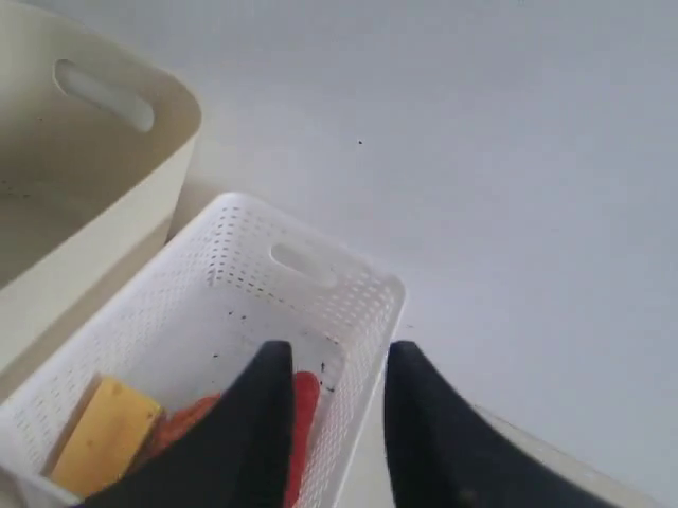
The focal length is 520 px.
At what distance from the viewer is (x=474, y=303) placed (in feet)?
1.18

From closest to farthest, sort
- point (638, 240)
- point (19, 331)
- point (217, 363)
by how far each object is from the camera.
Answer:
1. point (19, 331)
2. point (638, 240)
3. point (217, 363)

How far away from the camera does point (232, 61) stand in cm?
31.9

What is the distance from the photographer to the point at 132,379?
1.091 ft

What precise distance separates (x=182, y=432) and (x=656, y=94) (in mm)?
301

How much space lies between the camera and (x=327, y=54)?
29.7 centimetres

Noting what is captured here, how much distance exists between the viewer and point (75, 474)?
27.0 centimetres

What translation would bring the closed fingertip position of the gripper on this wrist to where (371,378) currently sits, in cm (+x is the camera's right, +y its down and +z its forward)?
(1.8, 5.0, 17.9)

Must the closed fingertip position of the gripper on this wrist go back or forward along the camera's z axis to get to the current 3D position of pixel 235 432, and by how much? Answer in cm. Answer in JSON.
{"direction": "back", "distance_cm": 4.2}

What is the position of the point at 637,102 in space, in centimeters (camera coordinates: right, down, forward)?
(14.7, -6.4, 25.9)

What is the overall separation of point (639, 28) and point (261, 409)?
0.25 m

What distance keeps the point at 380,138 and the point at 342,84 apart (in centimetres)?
3.9

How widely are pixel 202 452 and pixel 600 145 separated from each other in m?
0.27

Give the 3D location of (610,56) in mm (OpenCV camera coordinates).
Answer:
(131, -84, 251)

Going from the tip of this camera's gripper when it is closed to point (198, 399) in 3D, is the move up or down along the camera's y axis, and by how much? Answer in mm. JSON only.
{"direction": "down", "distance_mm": 73}

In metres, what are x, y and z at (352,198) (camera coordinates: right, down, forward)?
(0.010, -0.023, 0.345)

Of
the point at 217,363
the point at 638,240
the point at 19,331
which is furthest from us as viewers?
the point at 217,363

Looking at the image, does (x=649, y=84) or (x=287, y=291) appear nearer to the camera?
(x=649, y=84)

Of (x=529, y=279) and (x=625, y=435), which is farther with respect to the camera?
(x=625, y=435)

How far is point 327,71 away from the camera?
302 mm

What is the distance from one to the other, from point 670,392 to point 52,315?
0.38 meters

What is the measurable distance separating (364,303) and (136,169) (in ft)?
0.63

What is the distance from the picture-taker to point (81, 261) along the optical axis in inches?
9.61

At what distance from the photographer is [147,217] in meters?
0.30

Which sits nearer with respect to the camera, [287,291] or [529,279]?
[529,279]

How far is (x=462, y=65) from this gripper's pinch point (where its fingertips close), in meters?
0.21

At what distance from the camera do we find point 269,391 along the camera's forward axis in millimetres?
91
